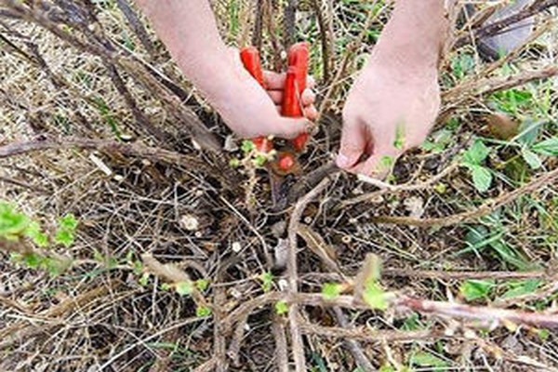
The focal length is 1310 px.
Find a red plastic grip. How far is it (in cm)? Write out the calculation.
Position in the image: (296, 87)
Edges: (295, 149), (297, 43)
Size in the image = √((297 - 295)² + (149 - 43)²) = 106 px
Real size ≈ 12.3 cm
Distance from the camera = focal length × real size / size in the image = 1310 × 12.3 / 106 = 152.0 cm
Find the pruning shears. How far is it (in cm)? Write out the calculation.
Position in the image: (288, 109)
Edges: (277, 198), (290, 47)
Size in the image = √((290 - 277)² + (198 - 47)²) = 152 px
Real size ≈ 17.5 cm
Distance from the camera = focal length × real size / size in the image = 1310 × 17.5 / 152 = 150.8 cm
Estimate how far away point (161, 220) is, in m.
1.60
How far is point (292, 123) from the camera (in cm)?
147.4
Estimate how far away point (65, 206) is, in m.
1.63
